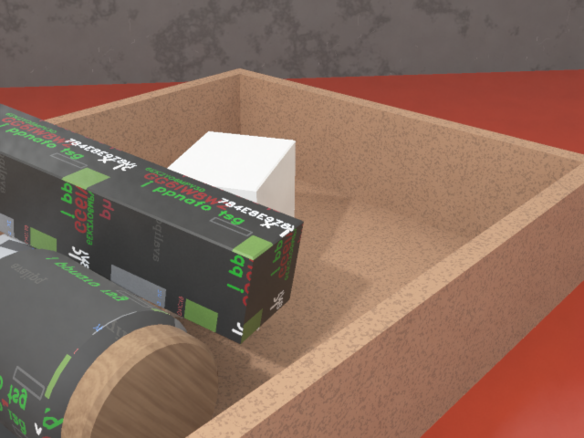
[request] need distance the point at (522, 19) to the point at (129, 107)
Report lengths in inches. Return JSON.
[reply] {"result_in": 21.2}
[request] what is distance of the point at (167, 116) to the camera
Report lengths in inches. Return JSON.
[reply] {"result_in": 21.5}
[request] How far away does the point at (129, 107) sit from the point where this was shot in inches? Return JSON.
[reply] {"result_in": 20.4}
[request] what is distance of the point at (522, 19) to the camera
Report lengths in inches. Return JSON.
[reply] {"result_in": 34.2}
